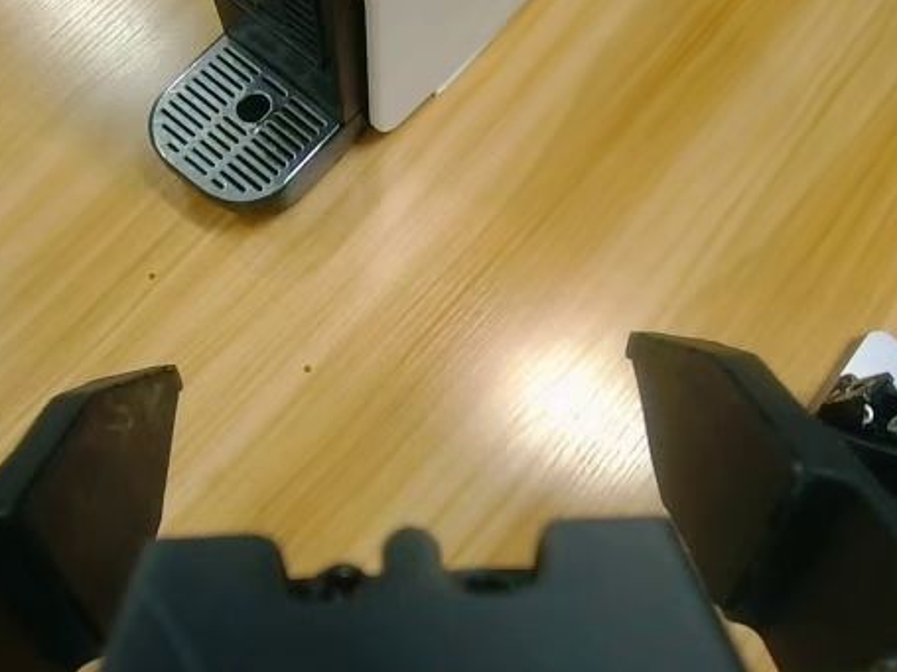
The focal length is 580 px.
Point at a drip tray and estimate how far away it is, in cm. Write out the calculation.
Location: (237, 131)
Endpoints: (175, 81), (308, 186)
Span in the image = √((308 - 175)² + (186 - 81)²) = 169 px
Physical span ≈ 8.9 cm
Depth = focal length × physical span / span in the image = 580 × 8.9 / 169 = 30.5 cm
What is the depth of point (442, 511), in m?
0.30
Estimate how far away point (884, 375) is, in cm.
27.7
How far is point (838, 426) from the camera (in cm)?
29.7
